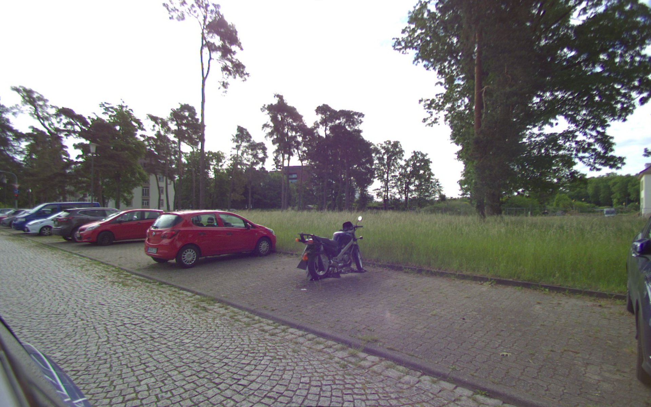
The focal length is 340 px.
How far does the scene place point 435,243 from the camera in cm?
859

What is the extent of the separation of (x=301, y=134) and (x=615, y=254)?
5284 cm

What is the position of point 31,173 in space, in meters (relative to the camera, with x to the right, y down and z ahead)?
(-55.95, -5.45, 65.37)

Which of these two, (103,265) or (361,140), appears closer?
(103,265)

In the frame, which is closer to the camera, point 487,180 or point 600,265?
point 600,265

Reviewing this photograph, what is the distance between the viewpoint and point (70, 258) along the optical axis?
36.3 ft

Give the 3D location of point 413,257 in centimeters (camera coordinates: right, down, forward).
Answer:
(237, 136, 860)

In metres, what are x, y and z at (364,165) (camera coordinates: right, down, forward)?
(7.58, -6.15, 58.21)

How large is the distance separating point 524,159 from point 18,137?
8903cm

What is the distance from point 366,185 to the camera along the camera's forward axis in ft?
188

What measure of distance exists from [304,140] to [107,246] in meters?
48.6

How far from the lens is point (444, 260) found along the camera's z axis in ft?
26.4

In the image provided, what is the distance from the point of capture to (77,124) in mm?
44822

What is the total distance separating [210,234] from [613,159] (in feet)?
89.7

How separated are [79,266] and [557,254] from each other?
1181 cm

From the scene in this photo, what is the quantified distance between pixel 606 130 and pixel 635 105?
27.2 ft

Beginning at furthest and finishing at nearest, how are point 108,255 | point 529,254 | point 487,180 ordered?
point 487,180 > point 108,255 > point 529,254

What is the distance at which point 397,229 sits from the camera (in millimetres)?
9425

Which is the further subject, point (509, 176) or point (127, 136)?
point (127, 136)

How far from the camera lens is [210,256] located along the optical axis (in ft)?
30.5

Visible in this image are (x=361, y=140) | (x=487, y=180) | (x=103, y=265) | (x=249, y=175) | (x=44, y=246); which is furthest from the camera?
(x=249, y=175)

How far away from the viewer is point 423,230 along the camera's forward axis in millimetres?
9099

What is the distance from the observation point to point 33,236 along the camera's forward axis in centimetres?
1940
